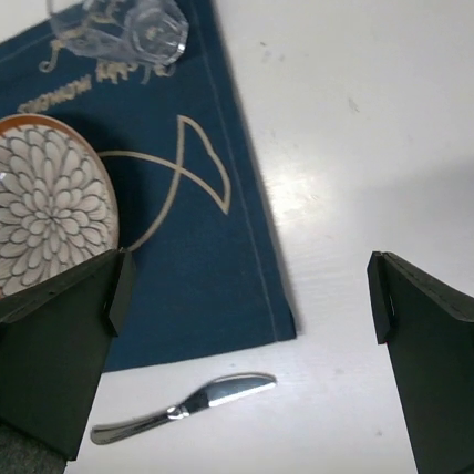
The patterned plate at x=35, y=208, the knife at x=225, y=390: which is nearer to the fingertips?
A) the knife B) the patterned plate
=> A
From the fingertips, how far forward (along the gripper axis) is the navy placemat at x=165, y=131?
A) 44.1 cm B) 83.4 cm C) 23.3 cm D) 12.3 cm
=> C
Determine the left-right offset of the navy placemat from the fingertips.
A) 9.0 cm right B) 9.0 cm left
=> B
